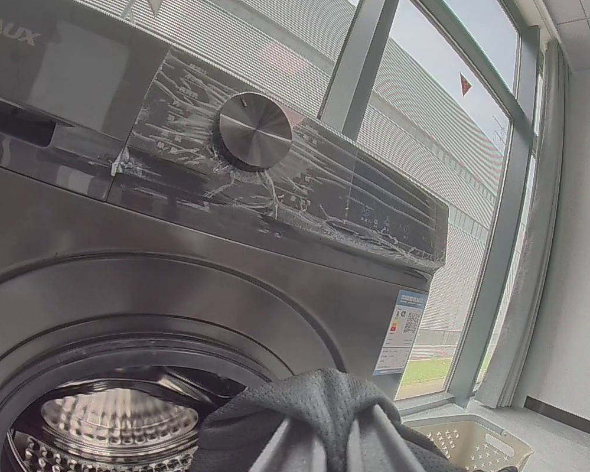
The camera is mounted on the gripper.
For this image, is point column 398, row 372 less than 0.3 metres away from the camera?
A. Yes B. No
B
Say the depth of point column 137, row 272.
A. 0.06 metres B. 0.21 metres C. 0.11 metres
B
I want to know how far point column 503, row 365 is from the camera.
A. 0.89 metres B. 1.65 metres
B
